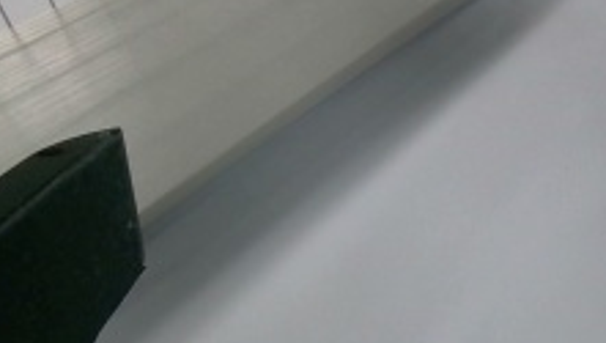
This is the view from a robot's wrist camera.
How far does the camera sit from the spot at x=407, y=322? A rough figure will do. Don't use digits.
Answer:
Nine inches.
Estimate depth: the spot at x=37, y=190. A rough figure will do. Don't use digits.
Answer:
Three inches.
Depth estimate for the spot at x=242, y=267, please. A rough figure will do. Don't use digits.
Answer:
Ten inches.
Depth order question: does the spot at x=212, y=316 come after the spot at x=47, y=300 going away from the camera? Answer yes or no.
Answer:
Yes.
So how far away from us is the spot at x=124, y=12 in this picture? A rough figure will do. Don't use digits.
Answer:
Fourteen inches.
Compute the depth of the spot at x=459, y=67 in camera coordinates. A rough figure will do. Don't use digits.
Answer:
Thirteen inches.
